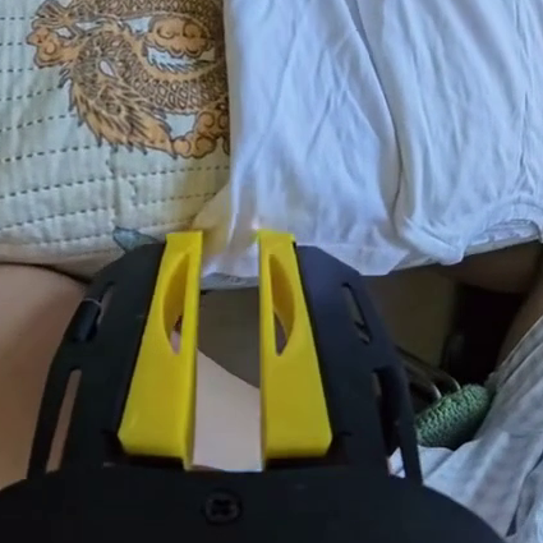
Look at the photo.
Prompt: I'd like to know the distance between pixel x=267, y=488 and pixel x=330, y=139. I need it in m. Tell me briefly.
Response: The direct distance between pixel x=267, y=488 and pixel x=330, y=139 works out to 0.134 m.

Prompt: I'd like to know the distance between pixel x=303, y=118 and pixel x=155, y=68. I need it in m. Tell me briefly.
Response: The direct distance between pixel x=303, y=118 and pixel x=155, y=68 works out to 0.062 m.

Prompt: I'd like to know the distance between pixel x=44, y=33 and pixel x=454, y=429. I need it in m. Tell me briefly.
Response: The direct distance between pixel x=44, y=33 and pixel x=454, y=429 works out to 0.398 m.

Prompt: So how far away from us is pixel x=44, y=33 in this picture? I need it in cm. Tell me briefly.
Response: In this image, the depth of pixel x=44, y=33 is roughly 9.0 cm.

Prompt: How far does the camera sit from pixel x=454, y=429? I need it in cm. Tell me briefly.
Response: The distance from the camera to pixel x=454, y=429 is 29.7 cm.

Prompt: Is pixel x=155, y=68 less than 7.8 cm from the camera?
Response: No

